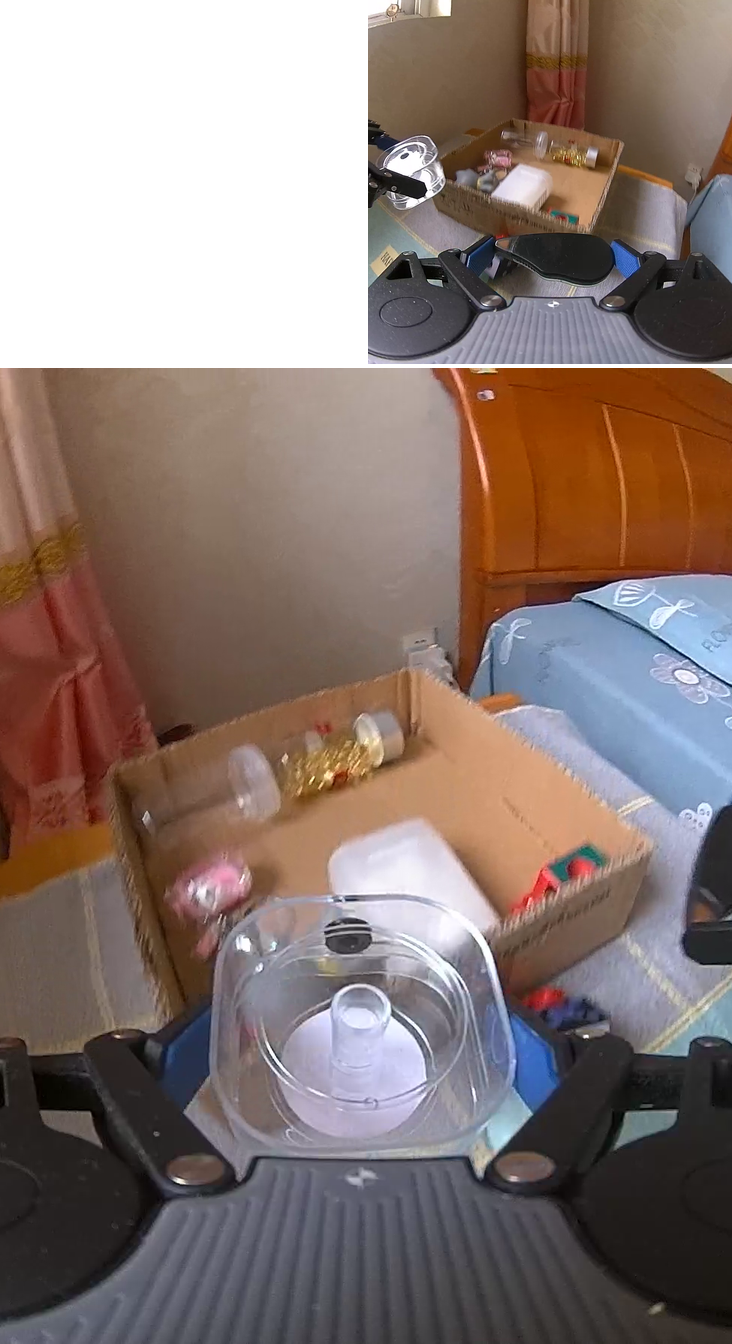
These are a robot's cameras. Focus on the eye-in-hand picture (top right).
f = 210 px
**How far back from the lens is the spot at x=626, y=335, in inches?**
1.6 inches

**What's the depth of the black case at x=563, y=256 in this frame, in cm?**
12.1 centimetres

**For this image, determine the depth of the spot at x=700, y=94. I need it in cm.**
72.2 centimetres

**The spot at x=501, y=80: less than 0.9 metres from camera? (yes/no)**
Yes

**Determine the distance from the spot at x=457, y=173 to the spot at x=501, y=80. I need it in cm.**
52.6 centimetres

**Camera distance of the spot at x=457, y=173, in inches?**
12.1 inches

